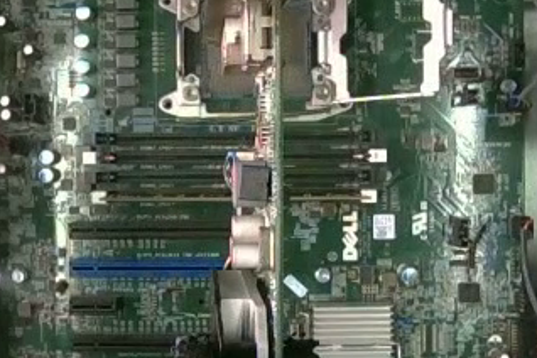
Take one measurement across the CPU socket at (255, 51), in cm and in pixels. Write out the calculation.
True span ≈ 7.4 cm
Edge pixels: (176, 54), (314, 49)
Apparent span = √((314 - 176)² + (54 - 49)²) = 138 px
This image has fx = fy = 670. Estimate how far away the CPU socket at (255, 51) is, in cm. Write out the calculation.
Distance = focal length × true span / apparent span = 670 × 7.4 / 138 = 35.9 cm
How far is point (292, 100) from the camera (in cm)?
35.6
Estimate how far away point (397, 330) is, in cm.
35.5
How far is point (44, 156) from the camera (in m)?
0.35
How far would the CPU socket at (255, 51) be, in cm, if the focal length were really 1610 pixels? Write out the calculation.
Distance = focal length × true span / apparent span = 1610 × 7.4 / 138 = 86.3 cm
